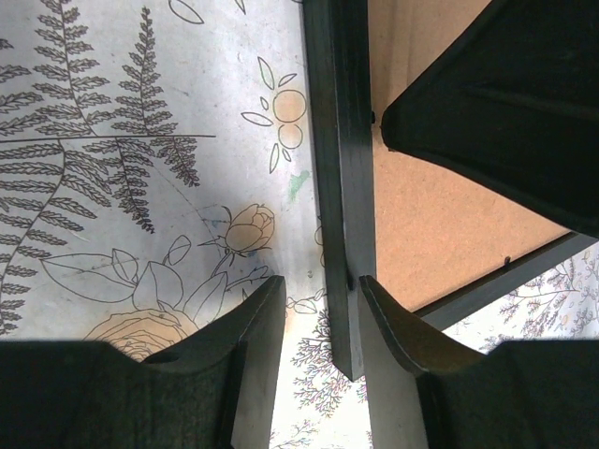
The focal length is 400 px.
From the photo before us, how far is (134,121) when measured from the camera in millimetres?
115

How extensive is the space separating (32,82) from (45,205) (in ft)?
0.100

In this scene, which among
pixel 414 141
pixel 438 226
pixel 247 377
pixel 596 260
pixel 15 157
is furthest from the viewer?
pixel 596 260

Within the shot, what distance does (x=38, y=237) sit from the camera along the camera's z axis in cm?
11.0

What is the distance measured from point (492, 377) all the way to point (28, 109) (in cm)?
11.5

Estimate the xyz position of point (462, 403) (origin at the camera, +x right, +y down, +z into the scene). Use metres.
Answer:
(0.019, 0.021, 0.046)

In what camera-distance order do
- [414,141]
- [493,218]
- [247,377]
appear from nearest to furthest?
[247,377] < [414,141] < [493,218]

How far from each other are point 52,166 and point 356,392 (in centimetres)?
15.8

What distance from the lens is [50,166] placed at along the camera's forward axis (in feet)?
0.353

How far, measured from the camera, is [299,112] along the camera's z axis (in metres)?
0.140

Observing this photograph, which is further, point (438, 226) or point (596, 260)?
point (596, 260)

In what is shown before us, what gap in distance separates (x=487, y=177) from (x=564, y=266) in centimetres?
22.9

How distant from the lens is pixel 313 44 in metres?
0.131

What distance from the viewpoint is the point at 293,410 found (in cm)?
17.5

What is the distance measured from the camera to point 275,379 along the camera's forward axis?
0.407ft

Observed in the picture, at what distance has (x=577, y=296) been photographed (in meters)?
0.306

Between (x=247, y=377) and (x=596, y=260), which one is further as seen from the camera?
(x=596, y=260)

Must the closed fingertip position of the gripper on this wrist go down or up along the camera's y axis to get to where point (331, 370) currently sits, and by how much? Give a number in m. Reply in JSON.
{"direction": "down", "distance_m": 0.046}

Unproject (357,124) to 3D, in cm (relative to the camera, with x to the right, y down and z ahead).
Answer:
(2.0, -3.4, 13.6)

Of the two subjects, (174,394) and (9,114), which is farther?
(9,114)

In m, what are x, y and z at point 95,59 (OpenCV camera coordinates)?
(-0.052, -0.042, 0.107)

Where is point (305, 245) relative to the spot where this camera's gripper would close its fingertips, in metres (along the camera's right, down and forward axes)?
(-0.006, -0.012, 0.006)

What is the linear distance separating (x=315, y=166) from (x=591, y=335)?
35.0cm

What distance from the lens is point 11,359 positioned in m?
0.034

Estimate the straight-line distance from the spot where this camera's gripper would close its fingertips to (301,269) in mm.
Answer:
12

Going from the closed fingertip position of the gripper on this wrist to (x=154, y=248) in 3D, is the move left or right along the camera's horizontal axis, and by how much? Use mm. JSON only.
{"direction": "left", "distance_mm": 53}

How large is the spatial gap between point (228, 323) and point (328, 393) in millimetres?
107
